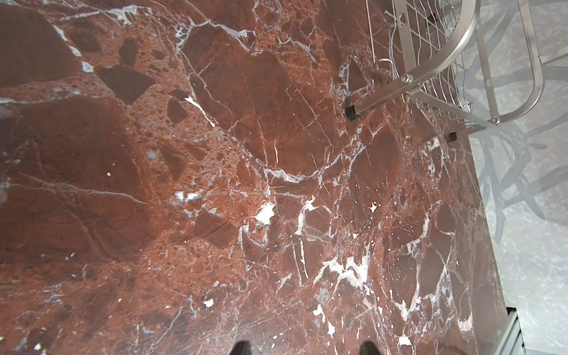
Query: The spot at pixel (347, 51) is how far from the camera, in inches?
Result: It's roughly 14.5 in from the lens.
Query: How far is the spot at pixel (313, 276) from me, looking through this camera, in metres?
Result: The spot at pixel (313, 276) sits about 0.267 m away.
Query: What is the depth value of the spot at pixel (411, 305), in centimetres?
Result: About 35.5 cm from the camera.
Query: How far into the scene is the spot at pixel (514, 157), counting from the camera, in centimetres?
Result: About 58.8 cm from the camera.
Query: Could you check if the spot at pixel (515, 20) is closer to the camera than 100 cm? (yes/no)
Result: Yes.
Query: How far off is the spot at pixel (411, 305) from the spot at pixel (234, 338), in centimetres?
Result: About 25.2 cm apart.
